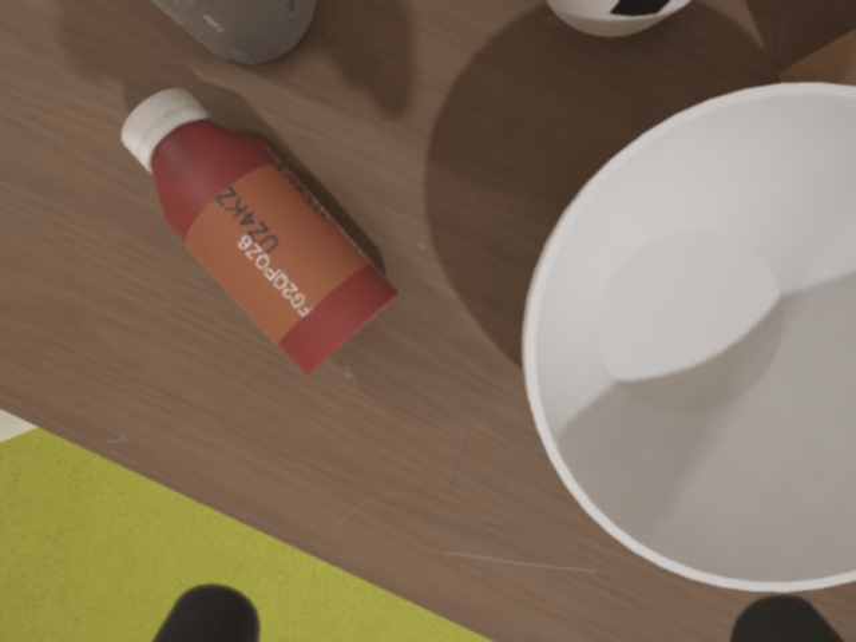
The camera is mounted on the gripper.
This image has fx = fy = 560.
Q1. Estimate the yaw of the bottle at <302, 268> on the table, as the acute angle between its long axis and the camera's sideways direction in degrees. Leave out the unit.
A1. 48

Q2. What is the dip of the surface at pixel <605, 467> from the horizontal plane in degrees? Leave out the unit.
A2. 64

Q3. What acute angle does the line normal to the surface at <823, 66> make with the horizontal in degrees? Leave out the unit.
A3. 0

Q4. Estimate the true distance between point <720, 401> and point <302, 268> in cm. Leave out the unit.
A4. 16.9

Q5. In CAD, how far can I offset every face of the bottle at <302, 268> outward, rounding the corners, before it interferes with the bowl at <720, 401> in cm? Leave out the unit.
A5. 4.8

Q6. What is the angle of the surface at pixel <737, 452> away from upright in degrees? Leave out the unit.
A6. 42

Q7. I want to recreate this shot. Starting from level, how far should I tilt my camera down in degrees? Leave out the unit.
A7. 83

